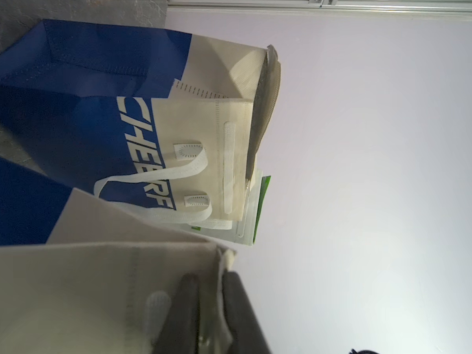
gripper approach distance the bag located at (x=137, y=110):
0.144 m
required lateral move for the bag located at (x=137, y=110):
left
